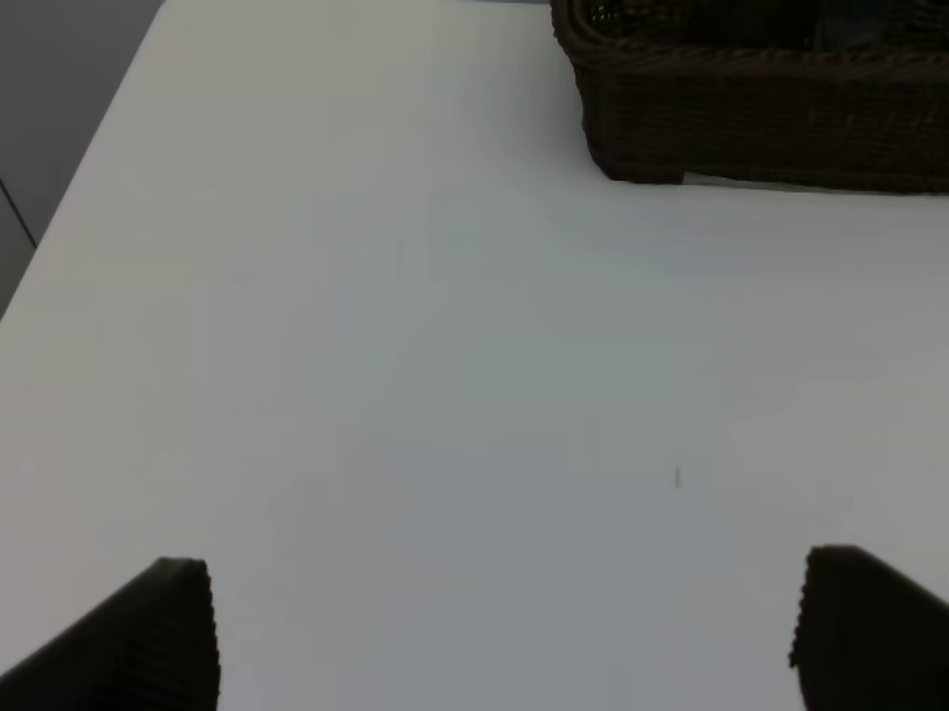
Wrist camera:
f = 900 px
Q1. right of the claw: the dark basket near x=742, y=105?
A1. Yes

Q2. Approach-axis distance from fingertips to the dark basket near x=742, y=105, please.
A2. 380 millimetres

